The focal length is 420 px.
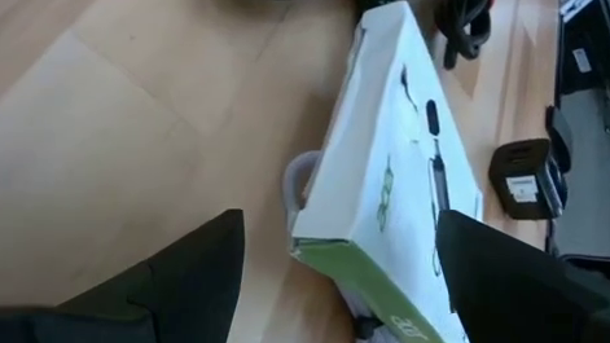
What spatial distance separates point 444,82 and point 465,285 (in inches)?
6.19

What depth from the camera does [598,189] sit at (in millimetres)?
3955

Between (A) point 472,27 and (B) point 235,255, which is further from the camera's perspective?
(A) point 472,27

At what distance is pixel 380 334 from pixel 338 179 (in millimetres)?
67

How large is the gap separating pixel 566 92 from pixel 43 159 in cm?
74.9

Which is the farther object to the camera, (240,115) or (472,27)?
(472,27)

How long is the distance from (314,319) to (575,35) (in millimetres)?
618

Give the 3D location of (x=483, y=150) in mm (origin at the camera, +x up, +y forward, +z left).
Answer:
(13, 253, -108)

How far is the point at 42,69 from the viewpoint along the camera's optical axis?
8.8cm

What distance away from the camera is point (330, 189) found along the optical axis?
0.10 m

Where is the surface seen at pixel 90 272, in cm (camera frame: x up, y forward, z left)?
(-2.2, 9.1, 4.6)

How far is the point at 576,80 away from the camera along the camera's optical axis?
63.5 centimetres

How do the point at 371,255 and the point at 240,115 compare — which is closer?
the point at 371,255

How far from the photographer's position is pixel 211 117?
4.61 inches

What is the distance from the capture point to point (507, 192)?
0.823 ft

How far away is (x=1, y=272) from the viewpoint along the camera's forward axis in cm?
8.0

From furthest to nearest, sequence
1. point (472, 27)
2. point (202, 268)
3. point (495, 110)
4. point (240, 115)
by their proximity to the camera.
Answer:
point (495, 110) > point (472, 27) > point (240, 115) > point (202, 268)

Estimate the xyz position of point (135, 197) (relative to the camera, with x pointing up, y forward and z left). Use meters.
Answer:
(-0.006, 0.100, 0.040)

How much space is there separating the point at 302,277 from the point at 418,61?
8.0 cm

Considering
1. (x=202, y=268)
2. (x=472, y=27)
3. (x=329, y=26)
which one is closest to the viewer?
(x=202, y=268)

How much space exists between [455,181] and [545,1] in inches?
14.08

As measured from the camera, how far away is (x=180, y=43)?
0.368 ft

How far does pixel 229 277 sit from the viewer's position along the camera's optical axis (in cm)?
9.2
